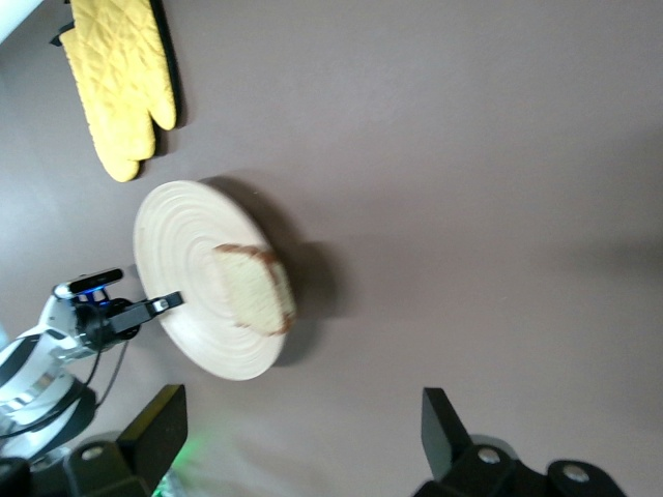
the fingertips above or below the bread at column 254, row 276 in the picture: below
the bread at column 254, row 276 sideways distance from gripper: 9.4 cm left
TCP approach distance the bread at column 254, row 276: 38.2 cm
